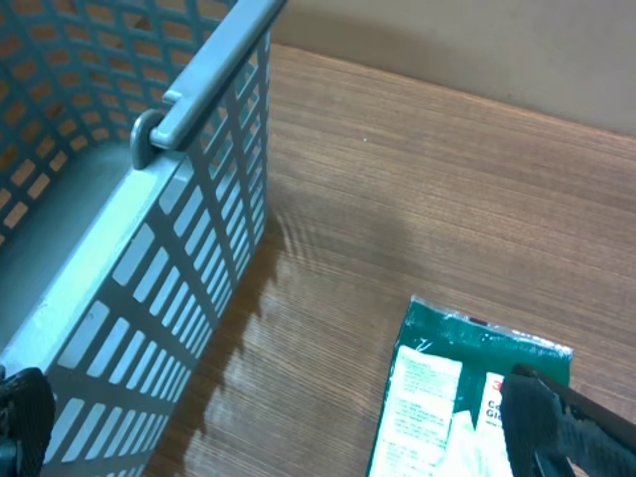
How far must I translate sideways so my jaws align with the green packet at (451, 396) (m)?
right: 0.138
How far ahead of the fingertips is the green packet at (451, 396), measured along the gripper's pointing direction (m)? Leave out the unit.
0.182
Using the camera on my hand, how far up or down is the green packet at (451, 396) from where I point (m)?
down: 0.191
